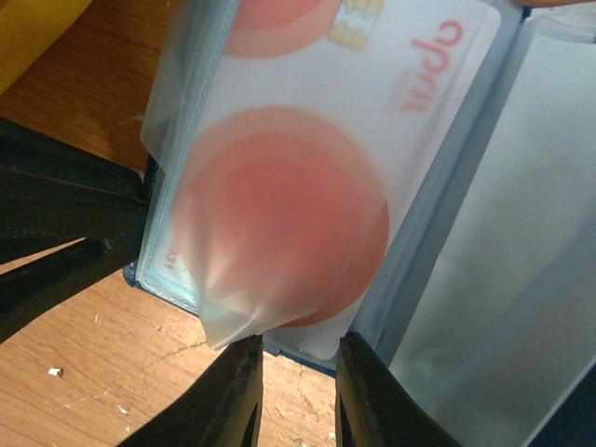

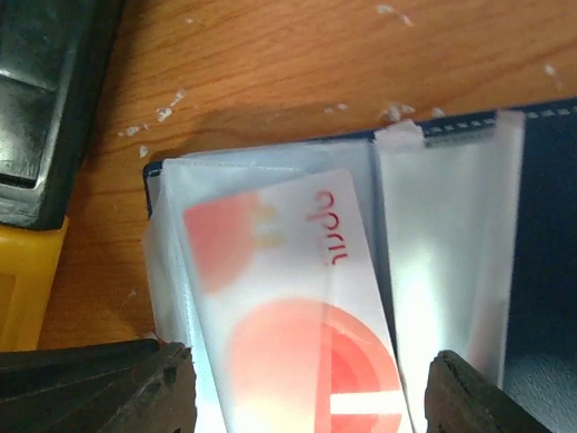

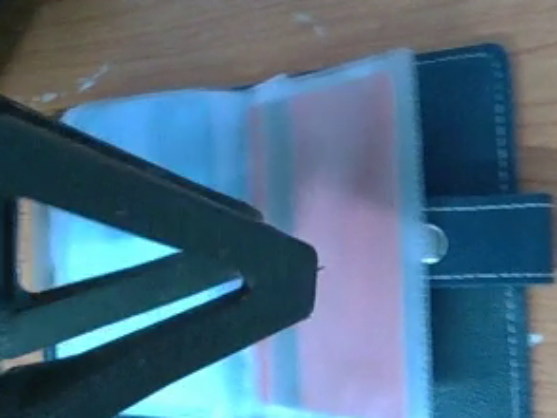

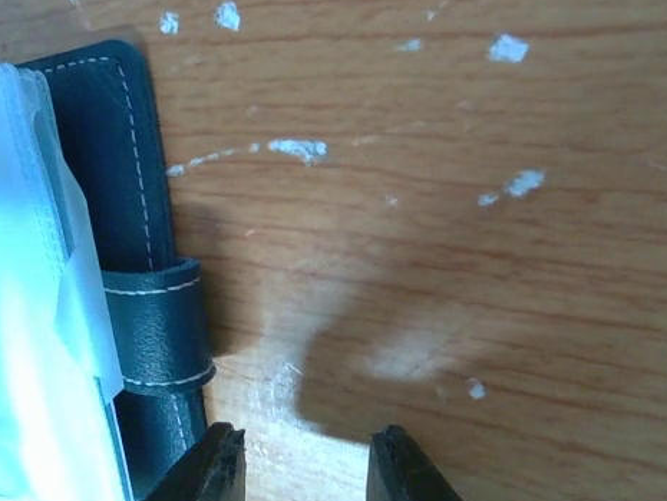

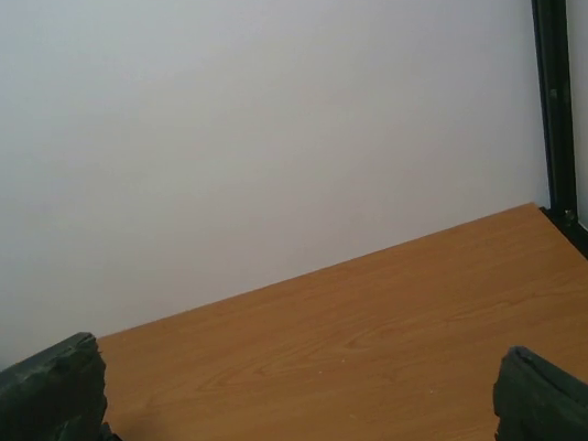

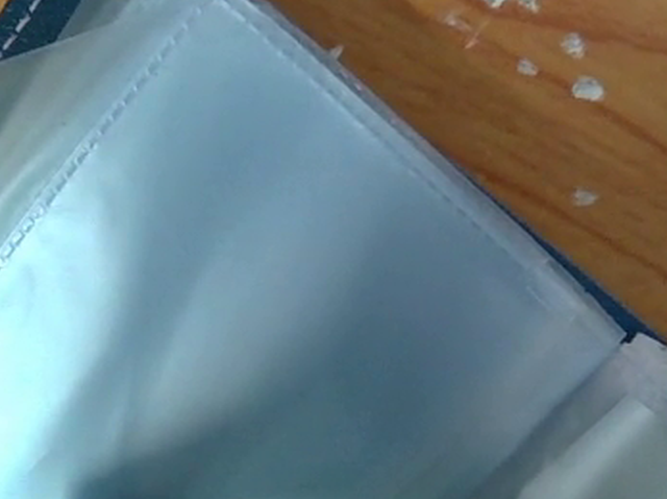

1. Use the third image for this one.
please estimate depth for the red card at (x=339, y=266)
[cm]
The camera is 19.0 cm from the red card at (x=339, y=266).
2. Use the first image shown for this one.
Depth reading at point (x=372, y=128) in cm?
That's 7.7 cm.
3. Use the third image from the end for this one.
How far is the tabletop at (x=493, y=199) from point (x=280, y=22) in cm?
Close to 4.3 cm.
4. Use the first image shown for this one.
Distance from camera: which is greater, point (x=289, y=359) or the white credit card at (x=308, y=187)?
Point (x=289, y=359) is the farther one.
